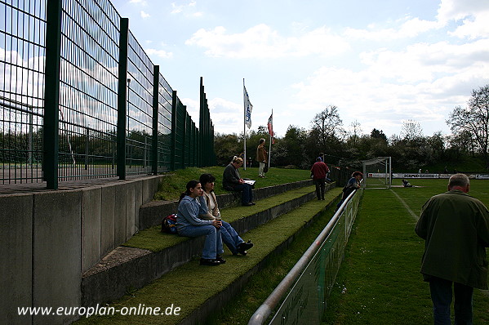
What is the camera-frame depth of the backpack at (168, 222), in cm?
670.3
